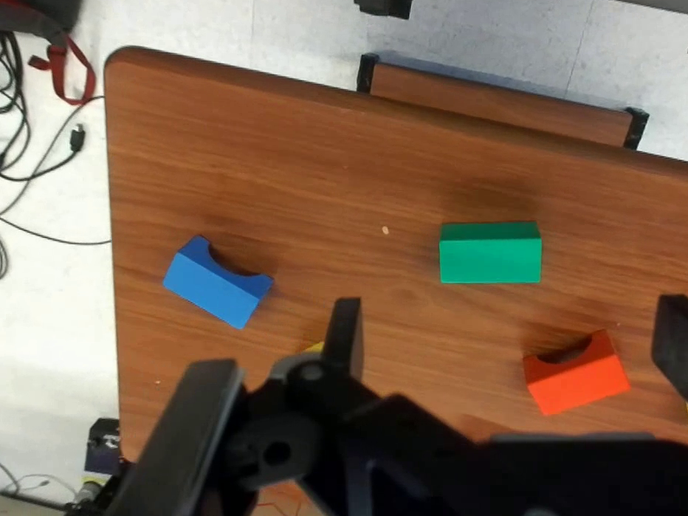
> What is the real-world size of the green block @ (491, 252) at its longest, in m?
0.060 meters.
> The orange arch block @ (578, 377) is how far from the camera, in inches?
13.6 inches.
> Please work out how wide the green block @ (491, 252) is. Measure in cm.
3.8 centimeters.
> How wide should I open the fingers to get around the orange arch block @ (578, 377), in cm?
4.1 centimeters.
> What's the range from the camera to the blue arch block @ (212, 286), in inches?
13.8 inches.
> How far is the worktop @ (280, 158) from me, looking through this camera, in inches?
13.7 inches.
